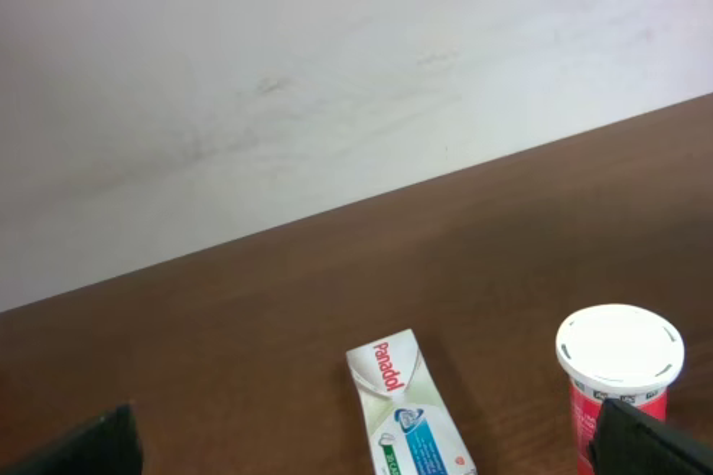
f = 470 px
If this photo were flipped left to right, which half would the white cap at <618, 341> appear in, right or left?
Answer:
Left.
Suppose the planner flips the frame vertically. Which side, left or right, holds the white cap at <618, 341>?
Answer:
Right.
